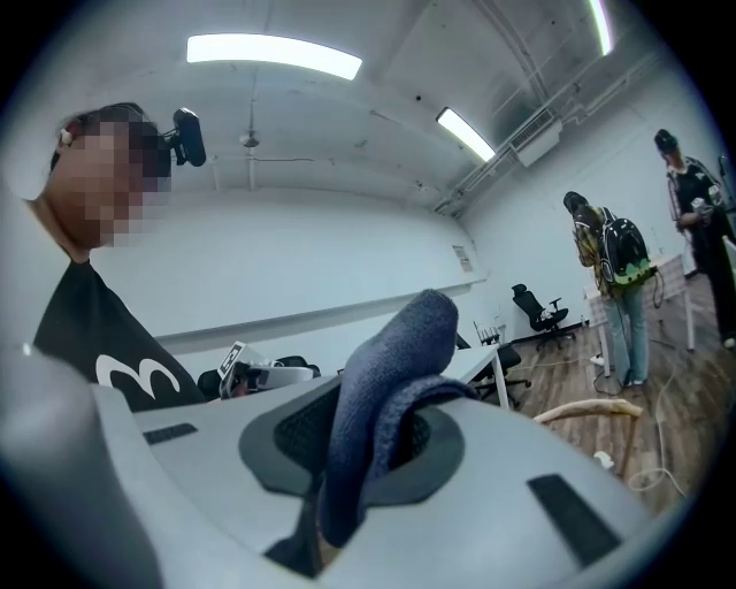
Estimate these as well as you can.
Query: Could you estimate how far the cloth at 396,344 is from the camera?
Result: approx. 0.07m
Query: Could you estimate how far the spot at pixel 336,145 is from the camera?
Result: approx. 1.64m
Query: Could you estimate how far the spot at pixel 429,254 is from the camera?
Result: approx. 2.51m
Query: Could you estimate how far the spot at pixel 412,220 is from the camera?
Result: approx. 2.64m
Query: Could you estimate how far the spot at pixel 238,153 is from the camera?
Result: approx. 1.24m
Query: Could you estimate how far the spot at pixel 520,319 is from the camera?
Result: approx. 2.62m
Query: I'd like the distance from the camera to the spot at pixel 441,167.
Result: approx. 2.27m
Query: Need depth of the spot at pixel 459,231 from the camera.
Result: approx. 3.28m
